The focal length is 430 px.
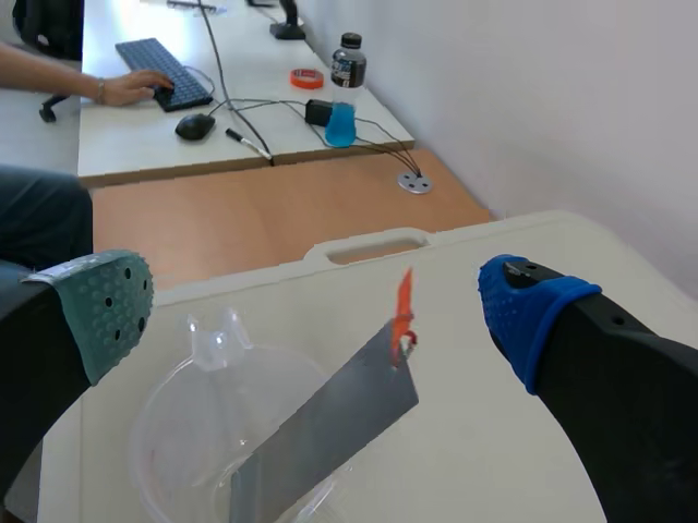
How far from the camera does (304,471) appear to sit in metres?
0.20

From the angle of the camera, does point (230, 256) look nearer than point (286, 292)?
No

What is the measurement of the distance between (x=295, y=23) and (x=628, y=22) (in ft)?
3.60

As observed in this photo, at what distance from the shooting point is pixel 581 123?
2.055 ft

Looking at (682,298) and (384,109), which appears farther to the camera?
(384,109)

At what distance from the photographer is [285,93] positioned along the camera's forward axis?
3.526ft

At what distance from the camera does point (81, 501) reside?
0.23 metres

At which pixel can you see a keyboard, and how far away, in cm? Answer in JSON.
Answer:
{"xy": [175, 68], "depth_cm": 106.4}

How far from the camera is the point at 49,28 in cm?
191.3

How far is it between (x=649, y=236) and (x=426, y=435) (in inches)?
18.86

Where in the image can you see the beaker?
(175, 436)

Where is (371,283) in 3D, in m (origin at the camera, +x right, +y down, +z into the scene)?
(0.013, 0.022, 0.370)

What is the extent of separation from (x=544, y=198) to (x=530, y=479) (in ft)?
1.81

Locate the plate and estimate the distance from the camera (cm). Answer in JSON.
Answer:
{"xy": [327, 425], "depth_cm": 19.8}

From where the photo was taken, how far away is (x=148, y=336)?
0.31 metres

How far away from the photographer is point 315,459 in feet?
0.65

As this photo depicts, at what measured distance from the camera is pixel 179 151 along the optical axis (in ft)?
2.75

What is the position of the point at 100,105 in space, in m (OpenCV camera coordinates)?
(-0.562, -0.339, 0.929)

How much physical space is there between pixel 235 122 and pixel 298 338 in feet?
2.46

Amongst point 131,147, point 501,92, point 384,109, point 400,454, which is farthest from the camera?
point 384,109
